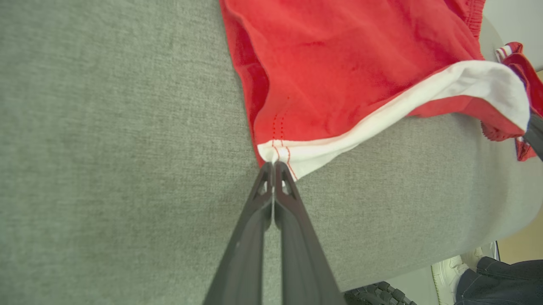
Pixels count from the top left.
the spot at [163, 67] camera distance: 8.8 centimeters
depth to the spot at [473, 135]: 20.7 centimeters
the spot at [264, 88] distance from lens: 10.4 centimeters
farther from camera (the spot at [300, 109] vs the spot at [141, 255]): the spot at [300, 109]
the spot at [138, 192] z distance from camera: 8.4 centimeters
